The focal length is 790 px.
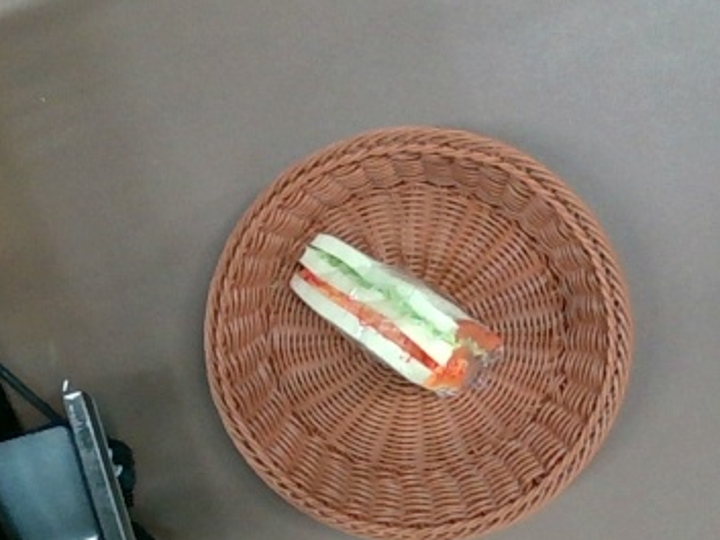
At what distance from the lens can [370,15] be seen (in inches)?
22.65

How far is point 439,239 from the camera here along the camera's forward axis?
0.577 metres

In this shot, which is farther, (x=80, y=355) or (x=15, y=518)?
(x=80, y=355)

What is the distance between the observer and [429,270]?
0.573 m

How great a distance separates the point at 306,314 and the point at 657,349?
26.3cm

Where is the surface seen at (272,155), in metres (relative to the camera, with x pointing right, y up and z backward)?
(-0.065, 0.083, -0.592)

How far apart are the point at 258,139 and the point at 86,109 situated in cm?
13.1

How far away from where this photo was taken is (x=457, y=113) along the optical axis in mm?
579

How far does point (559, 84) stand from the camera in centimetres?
57.2

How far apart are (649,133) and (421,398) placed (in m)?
0.253

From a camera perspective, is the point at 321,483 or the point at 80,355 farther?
the point at 80,355

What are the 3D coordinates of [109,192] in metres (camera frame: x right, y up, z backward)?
(-0.190, 0.058, -0.604)

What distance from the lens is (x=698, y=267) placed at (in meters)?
0.580

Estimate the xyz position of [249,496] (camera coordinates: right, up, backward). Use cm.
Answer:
(-8.9, -18.2, -62.5)

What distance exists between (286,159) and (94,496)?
0.912ft

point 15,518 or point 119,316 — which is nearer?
point 15,518

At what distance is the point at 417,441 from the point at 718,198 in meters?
0.283

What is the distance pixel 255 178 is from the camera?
0.595 m

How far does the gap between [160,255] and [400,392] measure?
21.1cm

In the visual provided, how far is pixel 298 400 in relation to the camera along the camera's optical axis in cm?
60.0

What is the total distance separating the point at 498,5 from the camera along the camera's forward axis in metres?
0.569
